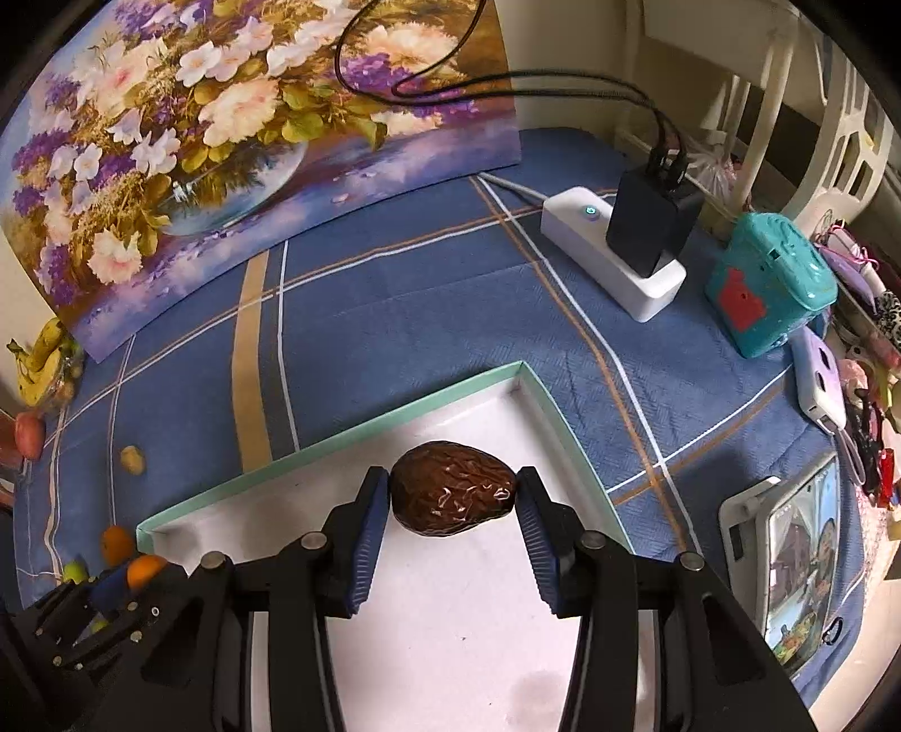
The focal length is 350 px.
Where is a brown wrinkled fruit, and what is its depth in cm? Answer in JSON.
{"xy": [445, 486], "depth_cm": 10.6}
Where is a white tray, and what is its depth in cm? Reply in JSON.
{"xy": [455, 644], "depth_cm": 14.0}
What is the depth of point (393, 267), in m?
0.247
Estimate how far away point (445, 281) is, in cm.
23.5
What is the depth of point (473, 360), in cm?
20.4
